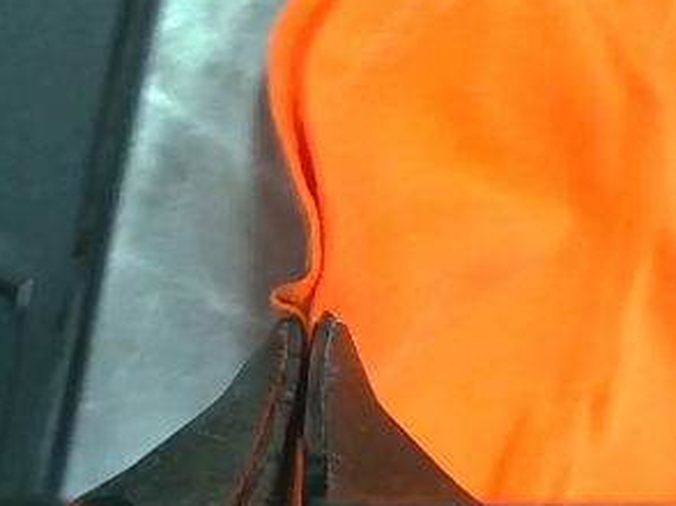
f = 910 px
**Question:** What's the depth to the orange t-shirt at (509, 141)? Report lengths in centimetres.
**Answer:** 23.1 centimetres.

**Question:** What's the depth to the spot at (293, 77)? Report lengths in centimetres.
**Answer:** 21.0 centimetres.

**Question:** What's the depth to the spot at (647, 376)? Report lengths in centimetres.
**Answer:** 27.2 centimetres.

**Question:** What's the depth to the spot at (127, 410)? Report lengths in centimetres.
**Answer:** 24.0 centimetres.

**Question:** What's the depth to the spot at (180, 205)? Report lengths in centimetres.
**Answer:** 22.3 centimetres.

